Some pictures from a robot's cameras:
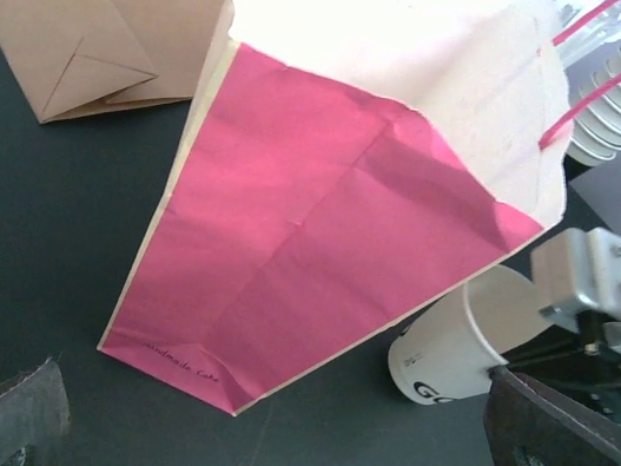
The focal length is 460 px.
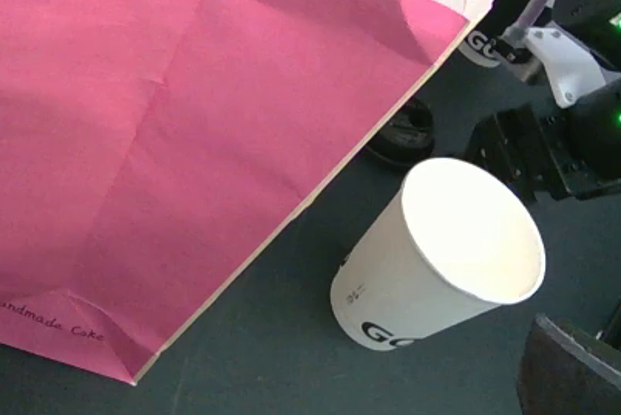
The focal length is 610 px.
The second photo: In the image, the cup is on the right.
